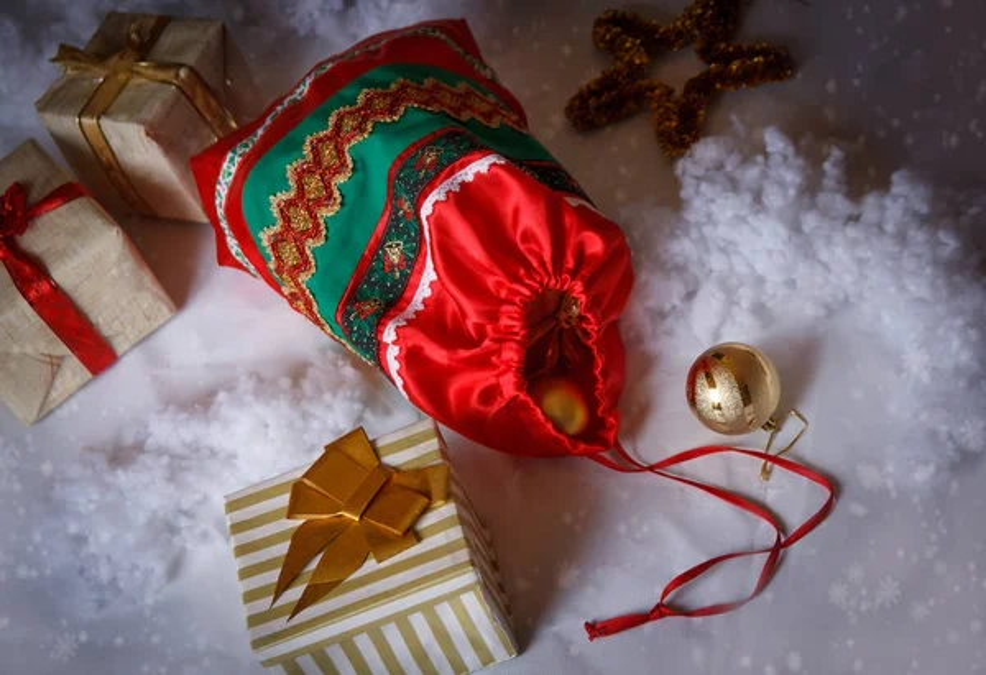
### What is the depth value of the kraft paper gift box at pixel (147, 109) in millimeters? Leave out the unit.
970

